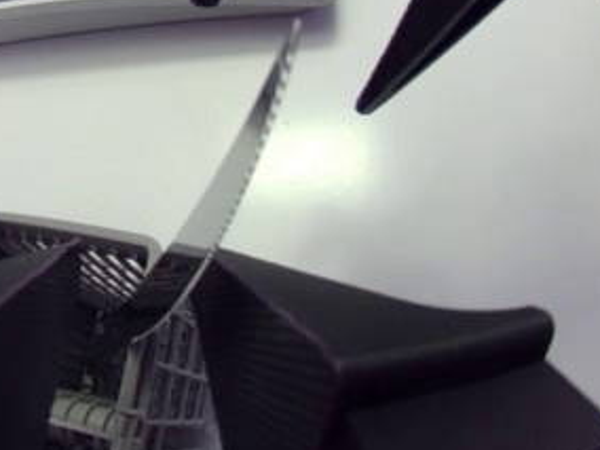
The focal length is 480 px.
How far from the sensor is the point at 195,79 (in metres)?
0.30

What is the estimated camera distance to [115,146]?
28.8 cm

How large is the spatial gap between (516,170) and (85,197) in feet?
0.85

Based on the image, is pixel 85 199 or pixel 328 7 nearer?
pixel 85 199

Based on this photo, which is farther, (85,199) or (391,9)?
(391,9)

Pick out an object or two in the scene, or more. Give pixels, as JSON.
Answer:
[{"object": "serrated knife", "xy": [222, 189]}, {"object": "basket", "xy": [110, 400]}]

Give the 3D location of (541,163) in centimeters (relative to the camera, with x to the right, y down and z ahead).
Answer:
(14.5, -2.7, 25.6)

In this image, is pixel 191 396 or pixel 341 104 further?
pixel 341 104

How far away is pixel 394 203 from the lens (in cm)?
25.7

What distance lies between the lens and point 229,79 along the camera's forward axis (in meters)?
0.30

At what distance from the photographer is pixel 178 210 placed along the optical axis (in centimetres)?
26.7

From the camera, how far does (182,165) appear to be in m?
0.28

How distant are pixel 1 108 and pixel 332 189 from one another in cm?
26.4

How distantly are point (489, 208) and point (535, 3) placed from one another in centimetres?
17.0

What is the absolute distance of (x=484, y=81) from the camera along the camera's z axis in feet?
0.92

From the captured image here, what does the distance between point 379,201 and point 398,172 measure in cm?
2.1

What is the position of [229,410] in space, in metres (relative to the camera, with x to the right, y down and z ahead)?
(-0.011, 0.036, 0.088)

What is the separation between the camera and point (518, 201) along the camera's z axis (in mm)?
250
